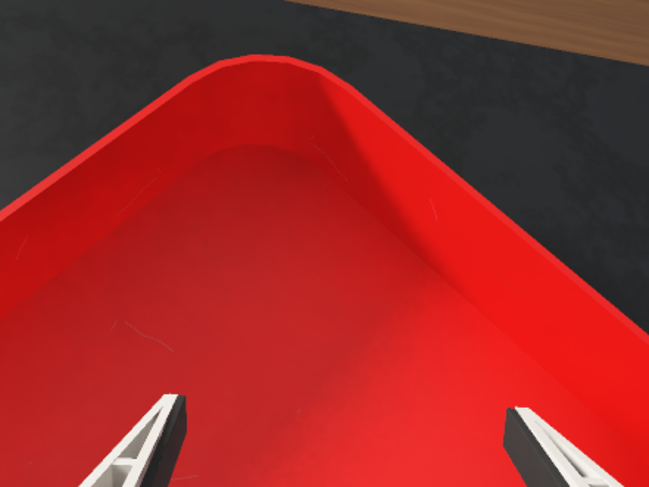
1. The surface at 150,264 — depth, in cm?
18.1cm
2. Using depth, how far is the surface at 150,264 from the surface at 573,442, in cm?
14.0cm
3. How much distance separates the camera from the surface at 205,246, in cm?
18.6cm
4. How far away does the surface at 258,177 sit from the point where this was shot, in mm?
199mm
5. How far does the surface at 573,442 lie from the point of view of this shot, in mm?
185mm
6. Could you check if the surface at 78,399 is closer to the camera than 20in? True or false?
true
